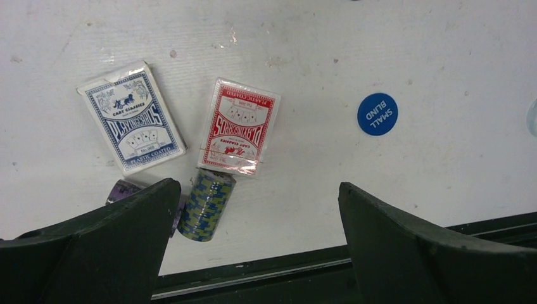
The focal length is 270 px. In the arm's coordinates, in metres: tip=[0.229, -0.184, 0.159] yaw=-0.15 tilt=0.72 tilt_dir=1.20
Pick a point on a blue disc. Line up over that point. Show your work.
Blue disc: pixel (377, 109)
Going straight down, the gripper lands at: (238, 147)
Offset right in the picture: about 0.159 m
Offset up in the picture: about 0.038 m
Picture right, in the arm's axes = (cos(yaw), sin(yaw)) = (cos(-0.15), sin(-0.15)) = (0.989, -0.149)
Picture up, in the arm's axes = (-sin(yaw), cos(yaw)) = (0.149, 0.989)
Move = offset right * picture right + offset up * picture up = 0.159 * (0.989, -0.149) + 0.038 * (0.149, 0.989) = (0.163, 0.014) m
Target = tip + move = (0.229, -0.184) + (0.163, 0.014) = (0.392, -0.170) m
Length of the move = sqrt(0.163^2 + 0.014^2) = 0.164 m
Lined up to begin with (within 0.02 m)? 0.164 >= 0.02, so no
